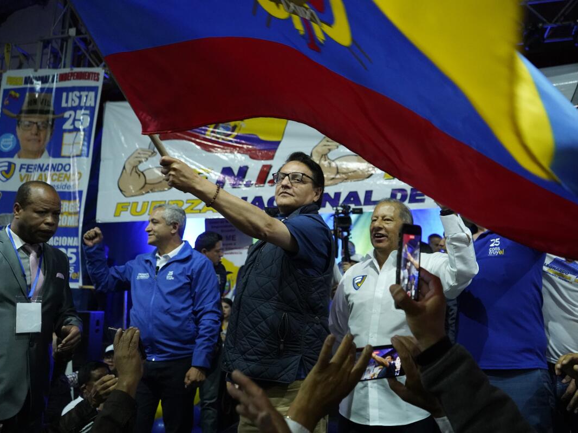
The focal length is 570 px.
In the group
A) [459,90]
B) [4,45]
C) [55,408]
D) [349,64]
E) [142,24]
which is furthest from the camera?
[4,45]

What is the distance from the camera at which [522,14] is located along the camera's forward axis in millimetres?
1321

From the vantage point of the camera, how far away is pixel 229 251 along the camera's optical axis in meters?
8.40

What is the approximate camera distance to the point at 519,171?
1563mm

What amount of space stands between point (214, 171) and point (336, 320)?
413 centimetres

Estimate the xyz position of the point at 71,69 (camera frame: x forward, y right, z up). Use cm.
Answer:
(790, -296, 201)

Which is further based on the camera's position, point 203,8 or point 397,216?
point 397,216

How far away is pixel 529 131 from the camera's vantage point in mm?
1460

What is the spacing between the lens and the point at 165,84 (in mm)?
2320

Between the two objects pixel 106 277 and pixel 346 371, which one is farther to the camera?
pixel 106 277

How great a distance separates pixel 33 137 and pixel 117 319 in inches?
110

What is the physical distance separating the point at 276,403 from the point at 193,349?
1.82m

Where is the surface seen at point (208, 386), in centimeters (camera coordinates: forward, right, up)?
(497, -70, -147)

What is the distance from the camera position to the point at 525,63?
55.0 inches

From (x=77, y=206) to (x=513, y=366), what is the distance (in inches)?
239

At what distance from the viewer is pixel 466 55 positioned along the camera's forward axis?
149 cm

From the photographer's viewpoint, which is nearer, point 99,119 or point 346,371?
point 346,371

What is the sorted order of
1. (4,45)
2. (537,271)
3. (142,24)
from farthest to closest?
1. (4,45)
2. (537,271)
3. (142,24)

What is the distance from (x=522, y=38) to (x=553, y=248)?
23.9 inches

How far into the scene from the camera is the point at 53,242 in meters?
7.42

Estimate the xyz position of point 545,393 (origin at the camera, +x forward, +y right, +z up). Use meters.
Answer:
(2.85, 1.28, -0.88)

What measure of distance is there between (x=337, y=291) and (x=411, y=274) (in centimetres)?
228

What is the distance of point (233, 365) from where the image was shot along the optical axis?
2695 millimetres
